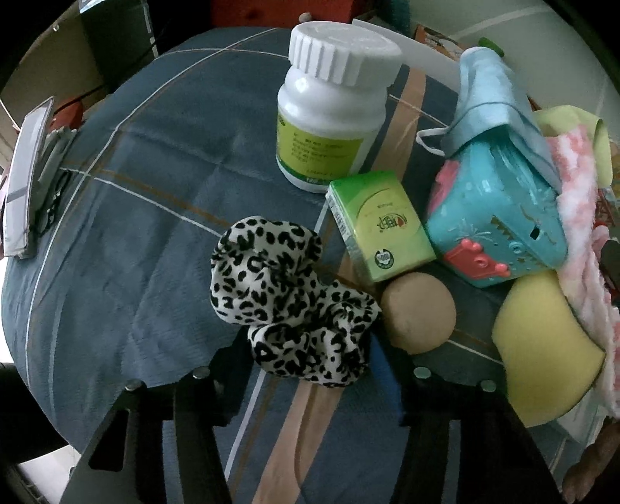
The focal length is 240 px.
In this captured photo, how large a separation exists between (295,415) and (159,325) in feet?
0.299

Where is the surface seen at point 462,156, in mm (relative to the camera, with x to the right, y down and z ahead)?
(83, -59, 98)

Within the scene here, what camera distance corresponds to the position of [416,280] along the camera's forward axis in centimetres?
12.7

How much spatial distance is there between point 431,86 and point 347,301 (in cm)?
32.1

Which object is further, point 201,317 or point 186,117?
point 186,117

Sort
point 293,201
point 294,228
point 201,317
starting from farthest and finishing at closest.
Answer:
point 293,201 > point 201,317 > point 294,228

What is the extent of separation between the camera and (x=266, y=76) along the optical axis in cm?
17.5

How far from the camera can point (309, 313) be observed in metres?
0.109

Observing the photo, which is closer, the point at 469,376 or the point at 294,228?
the point at 294,228

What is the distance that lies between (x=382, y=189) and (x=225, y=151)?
0.363 feet

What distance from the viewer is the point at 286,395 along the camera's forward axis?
0.114 metres

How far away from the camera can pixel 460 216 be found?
0.100 metres

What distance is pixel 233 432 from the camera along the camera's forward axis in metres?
0.103

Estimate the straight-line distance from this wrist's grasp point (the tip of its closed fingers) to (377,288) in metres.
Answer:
0.047

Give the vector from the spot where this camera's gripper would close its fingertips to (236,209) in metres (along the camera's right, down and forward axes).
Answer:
(-0.044, -0.070, 0.009)

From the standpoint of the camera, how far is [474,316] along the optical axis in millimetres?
139

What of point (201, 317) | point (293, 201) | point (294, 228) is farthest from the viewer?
point (293, 201)

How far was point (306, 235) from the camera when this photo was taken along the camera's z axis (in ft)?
0.323

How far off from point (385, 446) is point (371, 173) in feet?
0.553

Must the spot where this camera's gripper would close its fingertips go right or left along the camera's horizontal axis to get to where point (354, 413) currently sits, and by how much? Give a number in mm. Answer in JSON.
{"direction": "right", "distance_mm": 26}

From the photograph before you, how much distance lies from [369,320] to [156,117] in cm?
23.0

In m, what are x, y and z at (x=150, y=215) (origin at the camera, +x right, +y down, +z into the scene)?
(-0.103, -0.034, 0.129)

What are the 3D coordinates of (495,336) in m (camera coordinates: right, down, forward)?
(0.145, 0.054, 0.136)

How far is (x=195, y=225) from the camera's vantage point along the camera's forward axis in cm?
13.3

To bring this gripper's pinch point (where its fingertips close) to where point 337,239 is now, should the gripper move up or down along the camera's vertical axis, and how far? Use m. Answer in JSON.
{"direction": "up", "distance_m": 0.051}

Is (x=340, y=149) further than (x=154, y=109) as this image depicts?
No
